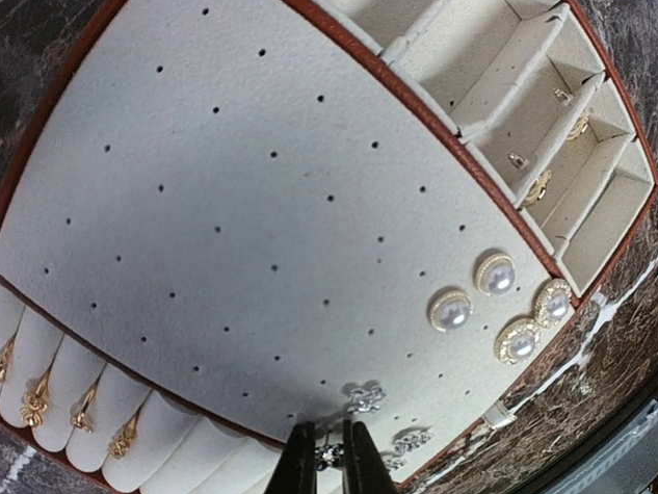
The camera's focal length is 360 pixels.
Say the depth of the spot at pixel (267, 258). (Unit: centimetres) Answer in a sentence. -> From where the picture was taken, the spot at pixel (267, 258) is about 7.4 centimetres away.
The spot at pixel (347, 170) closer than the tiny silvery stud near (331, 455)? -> yep
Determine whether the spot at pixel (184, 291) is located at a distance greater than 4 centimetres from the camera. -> yep
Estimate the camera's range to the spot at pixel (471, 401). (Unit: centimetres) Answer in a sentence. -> The range from the camera to the spot at pixel (471, 401) is 10.1 centimetres.
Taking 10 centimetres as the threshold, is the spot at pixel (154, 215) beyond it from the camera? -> nope
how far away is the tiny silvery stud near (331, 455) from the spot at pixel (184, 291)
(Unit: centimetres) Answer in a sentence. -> The spot at pixel (184, 291) and the tiny silvery stud near (331, 455) are 6.3 centimetres apart.
